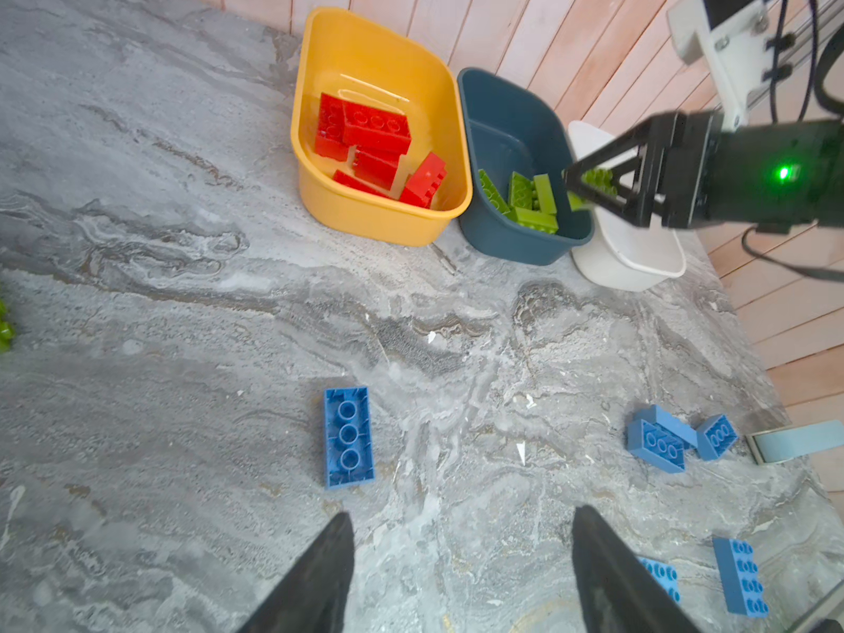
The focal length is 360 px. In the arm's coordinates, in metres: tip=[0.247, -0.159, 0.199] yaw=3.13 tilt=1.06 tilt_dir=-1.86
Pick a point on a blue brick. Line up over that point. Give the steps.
Blue brick: at (348, 423)
Spot straight below the gripper: (345, 536)
Offset right in the picture ≈ -0.012 m
Offset up in the picture ≈ 0.066 m
Picture right, in the arm's axes = (cos(yaw), sin(yaw)) = (cos(3.13), sin(3.13)) = (-1.000, 0.012)
Picture up, in the arm's axes = (-sin(yaw), cos(yaw)) = (-0.012, -1.000)
Move = offset right × picture right + offset up × picture up = -0.012 × (-1.000, 0.012) + 0.066 × (-0.012, -1.000) = (0.011, -0.066) m
Goal = tip + move = (0.247, -0.159) + (0.011, -0.066) = (0.258, -0.225) m
Distance to move = √(0.011² + (-0.066)²) = 0.067 m
Lined up before the move (within 0.02 m)? 0.067 ≥ 0.02, so no
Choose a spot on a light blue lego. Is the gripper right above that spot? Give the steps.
Light blue lego: at (669, 572)
Spot straight below the gripper: (345, 536)
Offset right in the picture ≈ 0.299 m
Offset up in the picture ≈ -0.028 m
Picture right, in the arm's axes = (cos(yaw), sin(yaw)) = (cos(3.13), sin(3.13)) = (-1.000, 0.012)
Picture up, in the arm's axes = (-sin(yaw), cos(yaw)) = (-0.012, -1.000)
Move = offset right × picture right + offset up × picture up = 0.299 × (-1.000, 0.012) + (-0.028) × (-0.012, -1.000) = (-0.299, 0.032) m
Goal = tip + move = (0.247, -0.159) + (-0.299, 0.032) = (-0.052, -0.127) m
Distance to move = √((-0.299)² + 0.032²) = 0.301 m
Lined up (within 0.02 m)? 0.301 ≥ 0.02, so no
